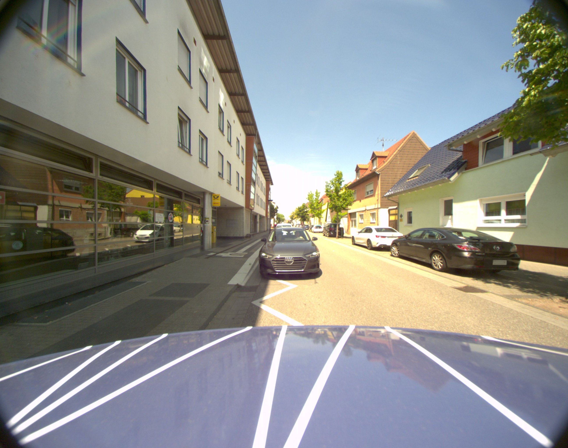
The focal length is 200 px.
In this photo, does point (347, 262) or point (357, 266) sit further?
point (347, 262)

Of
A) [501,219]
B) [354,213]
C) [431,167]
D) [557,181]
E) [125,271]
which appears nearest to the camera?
[125,271]

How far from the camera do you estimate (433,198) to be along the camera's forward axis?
43.2 ft

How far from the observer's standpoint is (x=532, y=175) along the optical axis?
790 cm

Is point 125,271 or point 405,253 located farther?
point 405,253

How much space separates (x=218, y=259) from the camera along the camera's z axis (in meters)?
8.52

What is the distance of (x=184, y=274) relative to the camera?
624cm

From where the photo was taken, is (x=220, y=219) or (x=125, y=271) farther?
(x=220, y=219)

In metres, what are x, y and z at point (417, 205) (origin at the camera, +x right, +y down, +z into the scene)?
(9.75, -1.56, 14.70)

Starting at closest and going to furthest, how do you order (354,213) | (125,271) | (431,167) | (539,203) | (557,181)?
(125,271), (557,181), (539,203), (431,167), (354,213)

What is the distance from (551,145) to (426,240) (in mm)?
3774

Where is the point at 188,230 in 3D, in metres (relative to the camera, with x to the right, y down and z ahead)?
(-5.17, 0.25, 10.63)

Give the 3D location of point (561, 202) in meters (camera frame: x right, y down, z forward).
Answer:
(9.83, -0.85, 7.09)

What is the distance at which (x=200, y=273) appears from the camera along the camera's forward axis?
6.44m

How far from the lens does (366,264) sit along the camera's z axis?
27.1 ft

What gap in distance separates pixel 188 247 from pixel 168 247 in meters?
0.96

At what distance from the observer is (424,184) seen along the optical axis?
42.5 feet

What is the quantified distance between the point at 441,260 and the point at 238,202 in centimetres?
1377

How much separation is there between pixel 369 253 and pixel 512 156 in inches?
293

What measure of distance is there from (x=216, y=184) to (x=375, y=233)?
9.58 m

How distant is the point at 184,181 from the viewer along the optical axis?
7740 millimetres

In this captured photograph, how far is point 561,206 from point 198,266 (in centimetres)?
1314

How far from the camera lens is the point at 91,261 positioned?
493 cm
